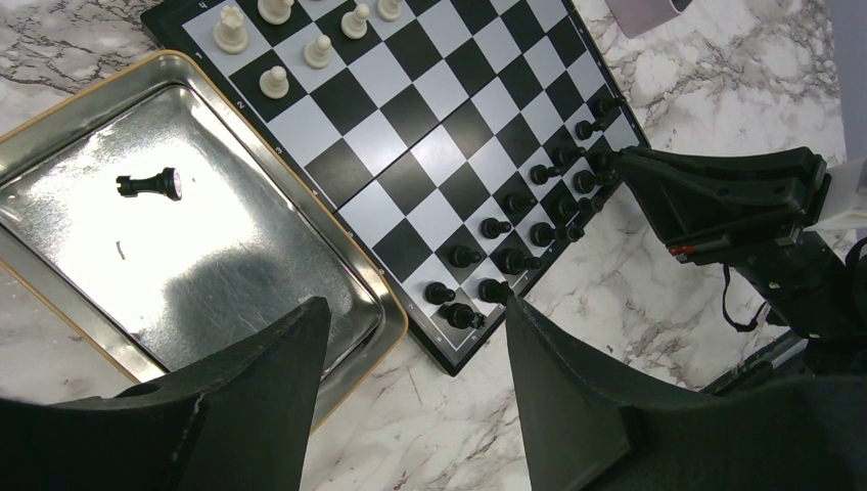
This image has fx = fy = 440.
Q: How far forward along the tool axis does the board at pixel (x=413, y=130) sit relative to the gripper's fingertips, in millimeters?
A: 172 millimeters
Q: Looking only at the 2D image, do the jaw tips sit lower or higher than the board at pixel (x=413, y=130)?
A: lower
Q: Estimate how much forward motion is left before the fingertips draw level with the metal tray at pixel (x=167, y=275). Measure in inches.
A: 2.6 inches
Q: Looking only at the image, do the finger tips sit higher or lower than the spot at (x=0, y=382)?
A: higher
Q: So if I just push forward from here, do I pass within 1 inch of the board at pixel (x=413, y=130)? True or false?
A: false
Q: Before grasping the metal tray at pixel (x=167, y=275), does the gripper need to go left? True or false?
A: true
